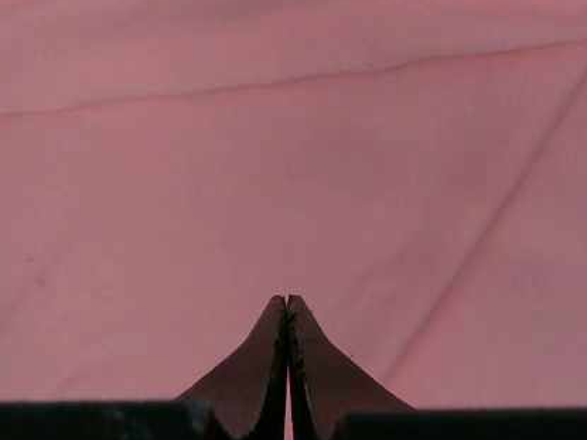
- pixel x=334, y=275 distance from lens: 24.0 centimeters
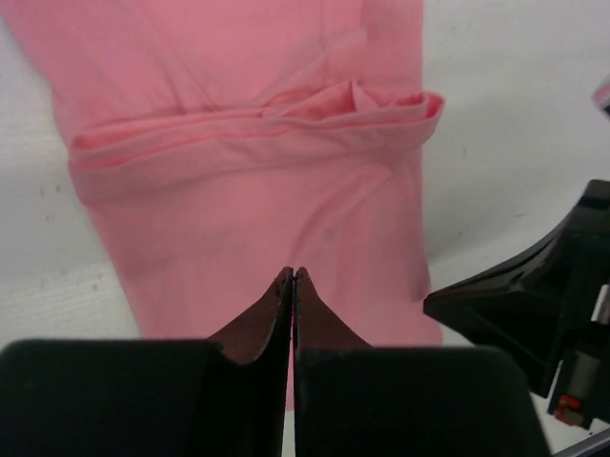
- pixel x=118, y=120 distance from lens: 19.5 centimeters
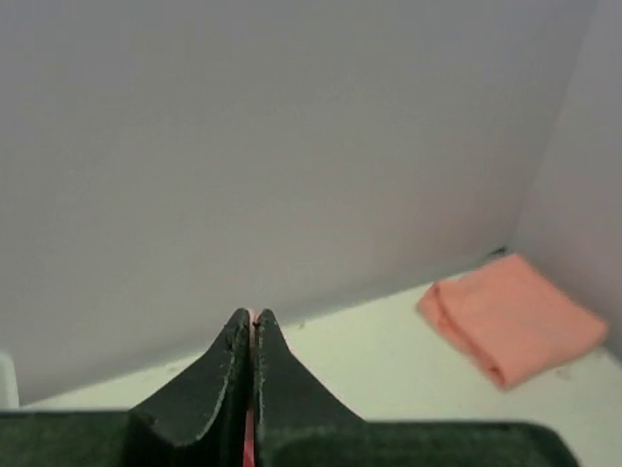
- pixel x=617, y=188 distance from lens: 85.8 centimeters
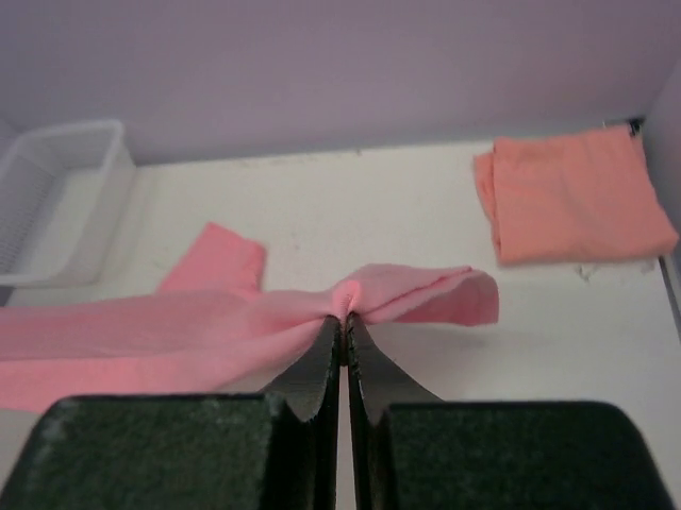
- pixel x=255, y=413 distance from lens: 3.3 centimeters
